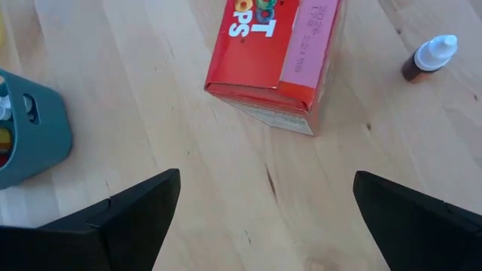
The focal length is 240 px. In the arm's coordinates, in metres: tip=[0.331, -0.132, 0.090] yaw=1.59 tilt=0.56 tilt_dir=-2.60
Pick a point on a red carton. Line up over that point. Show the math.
Red carton: at (280, 34)
Where the gripper would land: (290, 175)
Gap right in the image ≈ 0.013 m, after correcting for the viewing angle (in raw pixels, the point is left of the landing spot)
Gap up in the image ≈ 0.052 m
Image right, in the arm's axes = (cos(yaw), sin(yaw)) = (cos(1.59), sin(1.59)) = (-0.019, 1.000)
Image up, in the arm's axes = (-sin(yaw), cos(yaw)) = (-1.000, -0.019)
Move = gap right × image right + gap up × image up = 0.013 × (-0.019, 1.000) + 0.052 × (-1.000, -0.019) = (-0.052, 0.012) m
Target = tip + move = (0.331, -0.132) + (-0.052, 0.012) = (0.279, -0.120) m
Distance to move = √((-0.052)² + 0.012²) = 0.053 m
Lined up already (within 0.02 m)? 0.053 ≥ 0.02, so no
